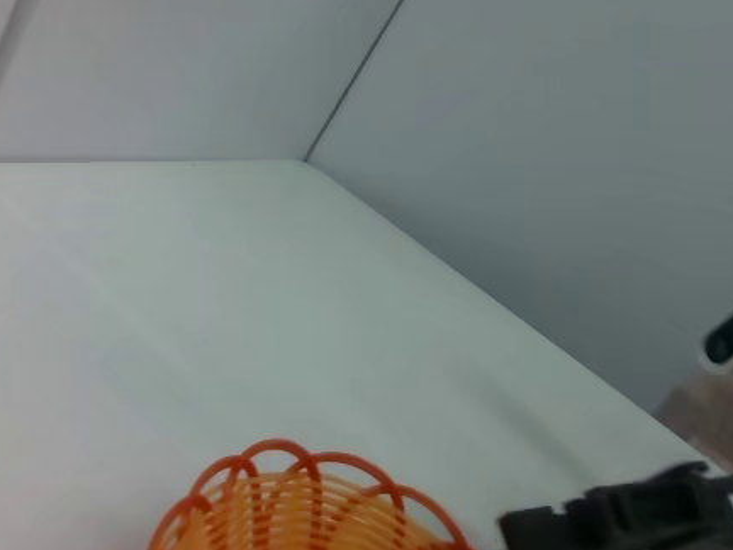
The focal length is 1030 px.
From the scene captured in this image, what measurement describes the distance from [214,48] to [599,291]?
0.35 metres

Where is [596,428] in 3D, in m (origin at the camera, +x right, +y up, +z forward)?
(0.150, -0.101, 0.689)

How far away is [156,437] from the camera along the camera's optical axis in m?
0.40

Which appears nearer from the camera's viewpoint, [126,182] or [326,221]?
[126,182]

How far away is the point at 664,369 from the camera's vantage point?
80.4cm

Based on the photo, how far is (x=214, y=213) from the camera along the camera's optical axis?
0.64 m

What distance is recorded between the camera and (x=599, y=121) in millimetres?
780

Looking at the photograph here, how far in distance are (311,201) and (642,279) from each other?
0.834ft

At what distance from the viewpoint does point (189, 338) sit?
1.574 feet

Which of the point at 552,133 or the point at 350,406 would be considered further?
the point at 552,133

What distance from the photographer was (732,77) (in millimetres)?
745

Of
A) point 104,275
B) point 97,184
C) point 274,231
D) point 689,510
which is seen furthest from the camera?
point 274,231

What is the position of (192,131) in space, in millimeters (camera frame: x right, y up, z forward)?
(-112, 93, 668)

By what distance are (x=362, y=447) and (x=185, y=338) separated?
3.84 inches

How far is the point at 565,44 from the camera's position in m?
0.78

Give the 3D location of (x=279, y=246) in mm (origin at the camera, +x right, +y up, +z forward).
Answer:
(-55, 18, 651)

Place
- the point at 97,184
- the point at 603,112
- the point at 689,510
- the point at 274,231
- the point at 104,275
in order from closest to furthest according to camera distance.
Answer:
the point at 689,510 → the point at 104,275 → the point at 97,184 → the point at 274,231 → the point at 603,112

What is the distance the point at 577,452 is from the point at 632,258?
211mm

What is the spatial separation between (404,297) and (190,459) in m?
0.32

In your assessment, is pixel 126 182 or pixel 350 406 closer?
pixel 350 406

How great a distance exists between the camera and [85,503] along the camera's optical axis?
34.0 cm

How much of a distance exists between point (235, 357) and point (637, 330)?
1.354 ft

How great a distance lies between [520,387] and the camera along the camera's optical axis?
67.5 centimetres
